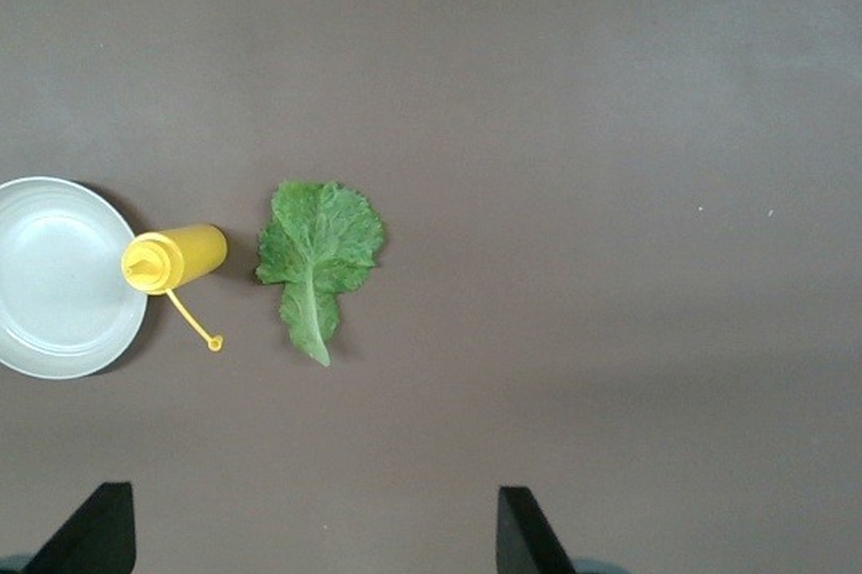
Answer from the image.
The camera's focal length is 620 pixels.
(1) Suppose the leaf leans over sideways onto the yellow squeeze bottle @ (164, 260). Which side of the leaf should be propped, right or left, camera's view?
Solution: Left
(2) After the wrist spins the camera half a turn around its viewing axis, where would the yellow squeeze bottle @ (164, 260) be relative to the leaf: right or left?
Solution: Right
